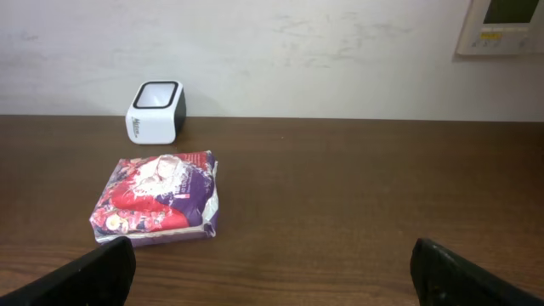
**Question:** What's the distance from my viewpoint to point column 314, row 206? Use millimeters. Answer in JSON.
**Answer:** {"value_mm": 370}

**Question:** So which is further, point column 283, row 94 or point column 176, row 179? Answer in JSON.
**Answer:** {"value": "point column 283, row 94"}

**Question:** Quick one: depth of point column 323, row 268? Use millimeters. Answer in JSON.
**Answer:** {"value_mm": 286}

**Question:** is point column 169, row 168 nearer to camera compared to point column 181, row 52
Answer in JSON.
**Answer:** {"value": true}

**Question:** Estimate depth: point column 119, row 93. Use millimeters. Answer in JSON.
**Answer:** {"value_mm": 629}

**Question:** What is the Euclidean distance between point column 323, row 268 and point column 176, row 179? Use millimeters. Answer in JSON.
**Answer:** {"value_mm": 188}

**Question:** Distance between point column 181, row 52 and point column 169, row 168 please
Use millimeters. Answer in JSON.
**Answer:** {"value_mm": 344}

